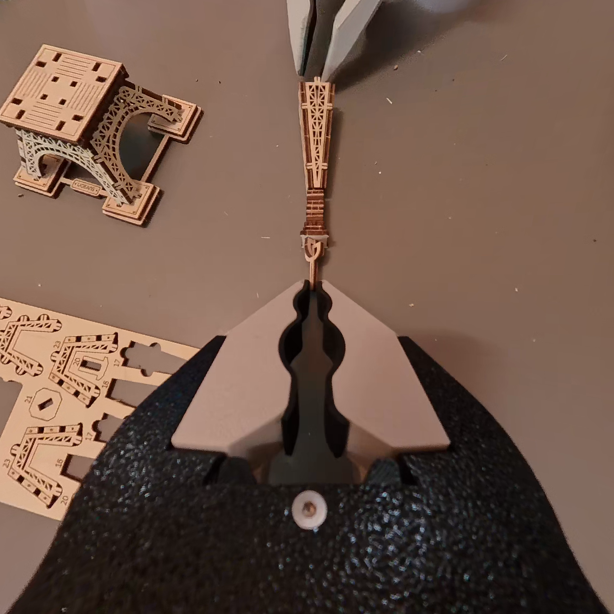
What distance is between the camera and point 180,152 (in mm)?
178

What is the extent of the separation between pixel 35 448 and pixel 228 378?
0.133 meters

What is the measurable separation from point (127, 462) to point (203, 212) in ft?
0.460

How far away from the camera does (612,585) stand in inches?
4.63

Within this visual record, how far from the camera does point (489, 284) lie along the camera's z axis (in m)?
0.151

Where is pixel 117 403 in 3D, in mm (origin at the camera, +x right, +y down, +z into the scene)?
(-94, 48, 143)

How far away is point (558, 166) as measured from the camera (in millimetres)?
164

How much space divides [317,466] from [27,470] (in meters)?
0.138

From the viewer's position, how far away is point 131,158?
17.8 cm

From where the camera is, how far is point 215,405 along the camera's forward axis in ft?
0.239

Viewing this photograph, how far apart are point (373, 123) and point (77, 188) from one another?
17.9cm

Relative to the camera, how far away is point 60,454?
0.138 metres

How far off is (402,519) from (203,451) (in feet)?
0.138

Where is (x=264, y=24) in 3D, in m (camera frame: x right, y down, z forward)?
(-0.028, -0.188, 0.197)

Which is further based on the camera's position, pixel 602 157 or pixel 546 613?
pixel 602 157

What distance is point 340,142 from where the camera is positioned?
17.4cm

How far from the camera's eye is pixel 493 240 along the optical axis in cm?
15.6

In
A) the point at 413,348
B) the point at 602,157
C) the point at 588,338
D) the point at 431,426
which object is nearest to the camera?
the point at 431,426

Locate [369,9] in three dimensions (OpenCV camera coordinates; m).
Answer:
(0.033, -0.154, 0.152)

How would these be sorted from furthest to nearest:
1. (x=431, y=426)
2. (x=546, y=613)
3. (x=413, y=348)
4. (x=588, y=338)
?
1. (x=588, y=338)
2. (x=413, y=348)
3. (x=431, y=426)
4. (x=546, y=613)

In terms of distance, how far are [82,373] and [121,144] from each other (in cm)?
13.7

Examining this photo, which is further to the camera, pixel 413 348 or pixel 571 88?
pixel 571 88

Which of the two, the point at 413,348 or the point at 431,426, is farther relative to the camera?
the point at 413,348
